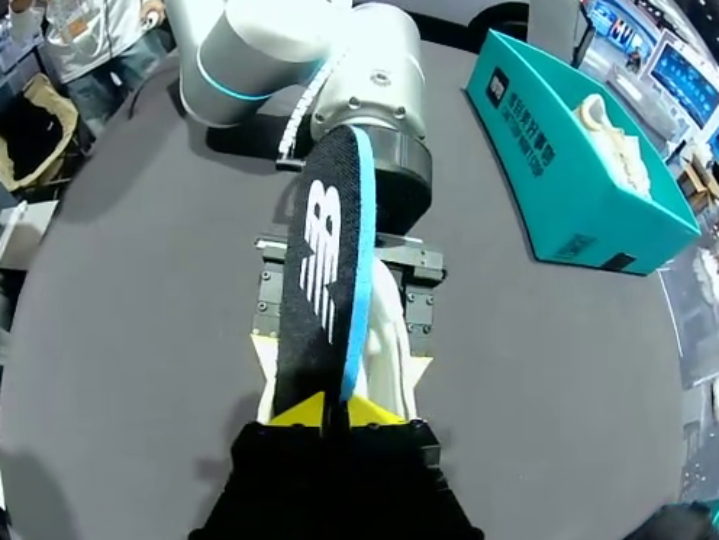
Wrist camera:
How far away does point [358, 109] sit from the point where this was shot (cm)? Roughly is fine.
20cm.
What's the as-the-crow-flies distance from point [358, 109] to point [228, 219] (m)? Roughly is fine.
0.16m.
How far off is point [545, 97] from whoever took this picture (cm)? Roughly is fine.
27cm.
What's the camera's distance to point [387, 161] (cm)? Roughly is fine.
14cm.
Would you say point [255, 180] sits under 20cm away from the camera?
No.
